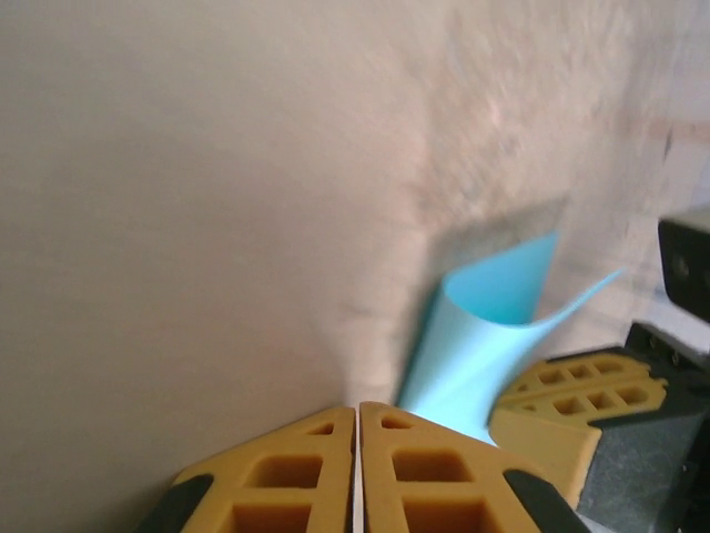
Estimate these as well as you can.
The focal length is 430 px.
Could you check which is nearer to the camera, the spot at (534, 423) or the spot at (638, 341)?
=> the spot at (534, 423)
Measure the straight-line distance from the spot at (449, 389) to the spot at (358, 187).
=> 6.9 cm
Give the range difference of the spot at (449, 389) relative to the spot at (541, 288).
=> -5.9 cm
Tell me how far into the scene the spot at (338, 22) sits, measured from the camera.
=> 6.1 cm
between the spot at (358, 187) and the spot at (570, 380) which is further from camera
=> the spot at (570, 380)
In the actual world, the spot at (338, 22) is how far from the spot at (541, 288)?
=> 14.9 cm
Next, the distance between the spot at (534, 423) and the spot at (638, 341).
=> 8.7 cm
